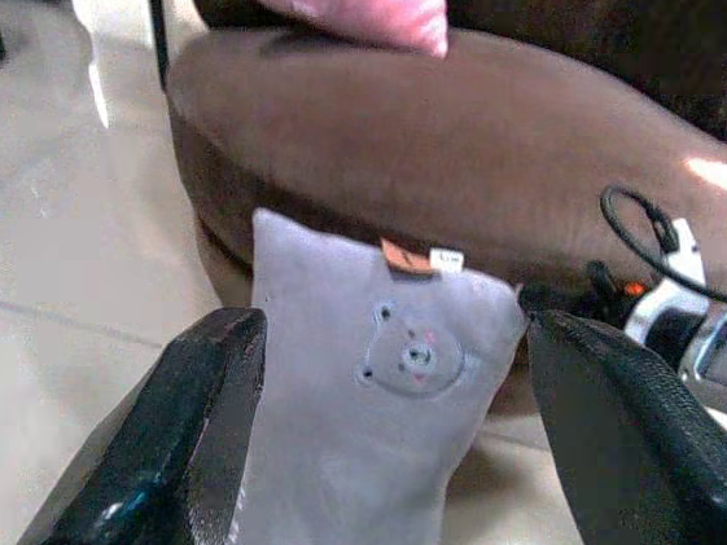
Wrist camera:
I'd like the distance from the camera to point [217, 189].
Its depth is about 61.0cm.

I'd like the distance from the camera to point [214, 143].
Its depth is about 57.0cm.

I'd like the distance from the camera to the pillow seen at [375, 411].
Its depth is about 44.9cm.

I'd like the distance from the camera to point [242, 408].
Its depth is about 8.3cm.

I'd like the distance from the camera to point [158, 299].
Its depth is about 84.4cm.

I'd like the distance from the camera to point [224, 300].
Its depth is about 80.6cm.

